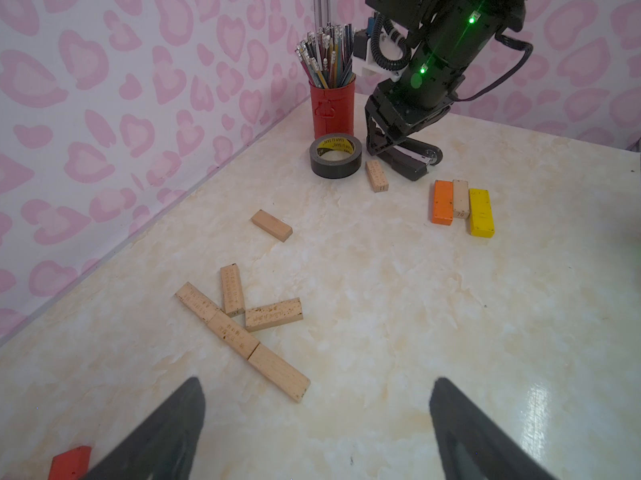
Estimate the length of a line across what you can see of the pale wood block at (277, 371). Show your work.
True size ~ 7.6 cm
Endpoints: (252, 352), (305, 392)
Size in pixels = sqrt((305 - 252)**2 + (392 - 352)**2) = 66 px
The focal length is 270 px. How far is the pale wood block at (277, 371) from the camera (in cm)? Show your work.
Depth = focal length * true size / size in pixels = 270 * 7.6 / 66 = 31.1 cm
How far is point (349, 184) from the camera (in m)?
0.514
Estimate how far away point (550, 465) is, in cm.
25.3
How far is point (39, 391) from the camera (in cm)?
33.7
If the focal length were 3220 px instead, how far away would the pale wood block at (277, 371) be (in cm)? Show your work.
Depth = focal length * true size / size in pixels = 3220 * 7.6 / 66 = 370.8 cm
